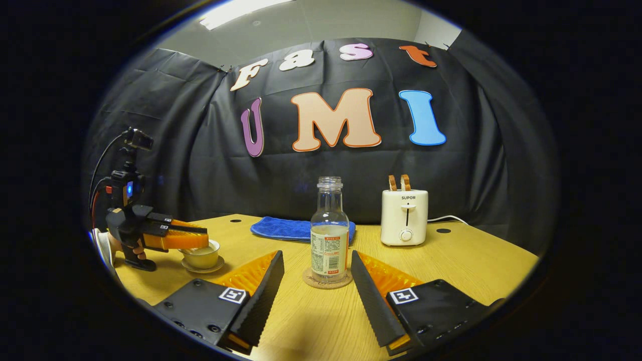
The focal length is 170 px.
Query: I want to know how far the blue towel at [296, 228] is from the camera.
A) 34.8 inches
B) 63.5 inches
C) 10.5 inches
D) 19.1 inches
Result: D
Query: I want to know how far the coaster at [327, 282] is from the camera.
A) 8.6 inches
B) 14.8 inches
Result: A
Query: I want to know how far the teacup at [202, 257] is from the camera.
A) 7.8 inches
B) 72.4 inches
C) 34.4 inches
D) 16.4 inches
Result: A
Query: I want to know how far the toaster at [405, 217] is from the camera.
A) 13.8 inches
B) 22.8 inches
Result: A
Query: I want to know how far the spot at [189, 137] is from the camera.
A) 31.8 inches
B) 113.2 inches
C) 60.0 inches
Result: A
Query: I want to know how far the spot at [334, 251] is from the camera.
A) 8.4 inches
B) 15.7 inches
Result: A
